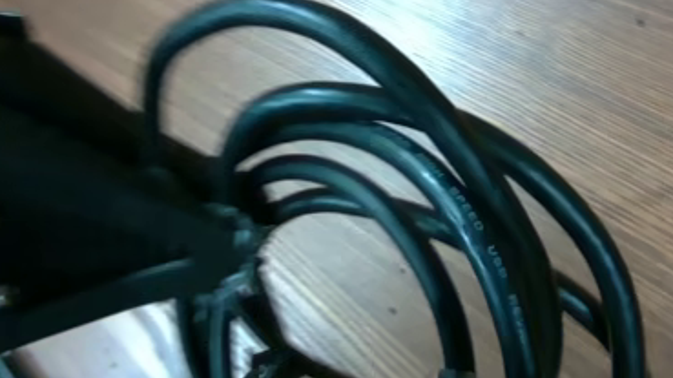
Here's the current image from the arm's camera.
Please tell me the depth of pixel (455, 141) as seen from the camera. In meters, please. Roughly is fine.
It's about 0.09 meters away.
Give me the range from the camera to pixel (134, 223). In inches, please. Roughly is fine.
Its depth is about 5 inches.
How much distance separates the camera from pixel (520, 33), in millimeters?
Its depth is about 340 millimeters.
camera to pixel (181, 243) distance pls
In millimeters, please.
The camera is 133 millimeters from pixel (181, 243).
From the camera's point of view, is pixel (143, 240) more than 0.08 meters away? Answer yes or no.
Yes.
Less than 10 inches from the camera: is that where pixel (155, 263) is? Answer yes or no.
Yes.
